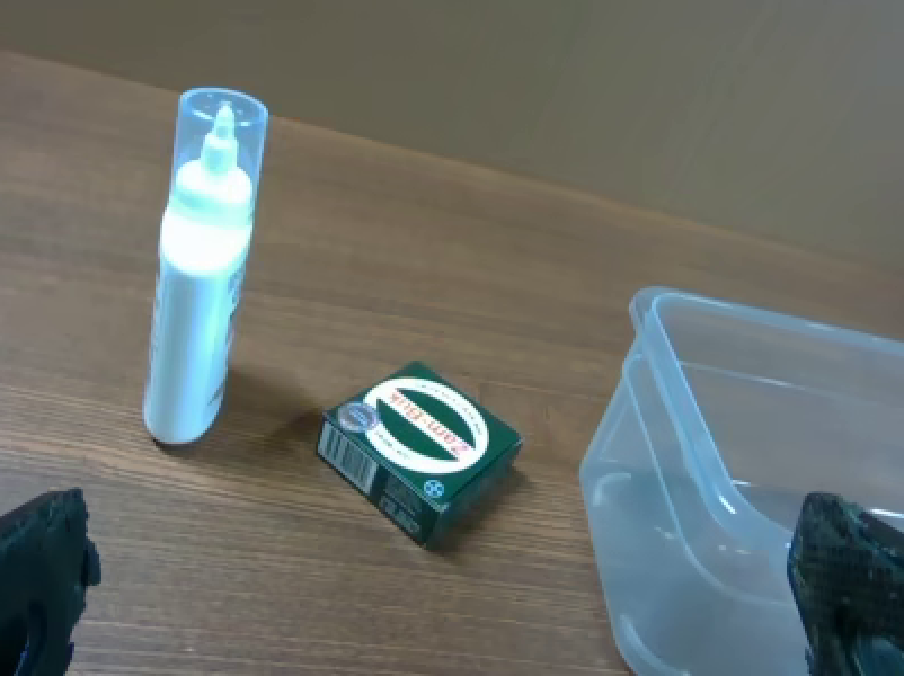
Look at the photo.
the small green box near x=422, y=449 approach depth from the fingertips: 17 centimeters
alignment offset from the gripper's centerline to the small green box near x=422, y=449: left by 1 centimeter / down by 12 centimeters
